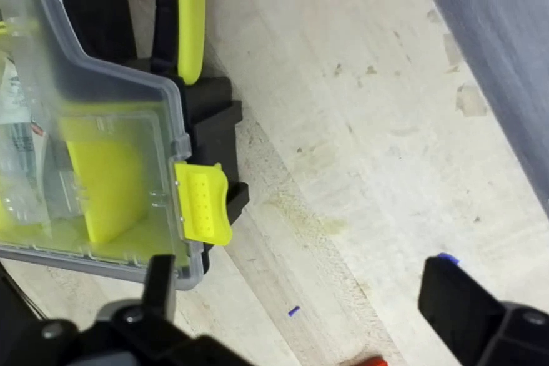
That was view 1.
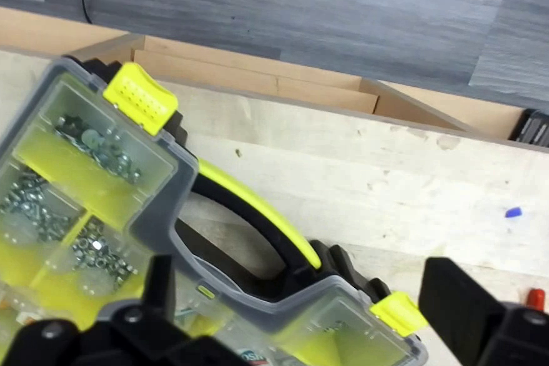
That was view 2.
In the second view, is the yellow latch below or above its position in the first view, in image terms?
above
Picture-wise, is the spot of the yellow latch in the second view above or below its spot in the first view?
above
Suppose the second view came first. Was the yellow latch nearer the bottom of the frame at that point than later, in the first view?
no
